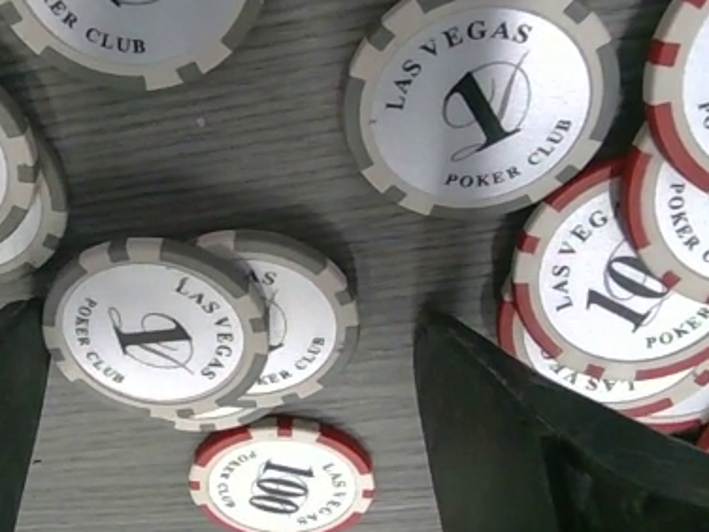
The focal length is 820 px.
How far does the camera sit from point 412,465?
17.9 cm

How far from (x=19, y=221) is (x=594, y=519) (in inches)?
3.76

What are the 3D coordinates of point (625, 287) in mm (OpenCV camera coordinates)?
(43, 3, 139)

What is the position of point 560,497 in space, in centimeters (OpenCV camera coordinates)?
(2.0, 2.2, 8.4)

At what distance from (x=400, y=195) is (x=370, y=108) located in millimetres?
16

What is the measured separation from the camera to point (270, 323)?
143mm

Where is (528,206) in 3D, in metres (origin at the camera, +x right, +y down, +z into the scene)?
(0.028, -0.010, 0.139)

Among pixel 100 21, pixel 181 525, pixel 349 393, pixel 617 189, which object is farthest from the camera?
pixel 181 525

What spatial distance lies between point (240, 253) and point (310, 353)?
0.98 inches

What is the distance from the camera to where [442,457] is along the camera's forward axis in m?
0.129

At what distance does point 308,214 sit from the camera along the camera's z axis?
13.6cm

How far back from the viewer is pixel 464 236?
14.1cm

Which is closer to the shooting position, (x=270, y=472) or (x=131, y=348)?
(x=131, y=348)

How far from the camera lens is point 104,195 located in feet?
0.433

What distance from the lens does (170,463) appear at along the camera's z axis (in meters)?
0.176

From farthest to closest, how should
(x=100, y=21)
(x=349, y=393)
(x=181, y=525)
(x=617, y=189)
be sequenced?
(x=181, y=525) > (x=349, y=393) > (x=617, y=189) > (x=100, y=21)

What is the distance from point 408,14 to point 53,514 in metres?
0.142

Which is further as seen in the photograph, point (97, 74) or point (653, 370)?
point (653, 370)

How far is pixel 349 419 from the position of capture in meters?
0.169

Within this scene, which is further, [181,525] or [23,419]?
[181,525]

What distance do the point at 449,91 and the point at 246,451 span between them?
0.088m

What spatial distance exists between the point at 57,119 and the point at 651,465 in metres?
0.095

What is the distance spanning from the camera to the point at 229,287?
0.440ft
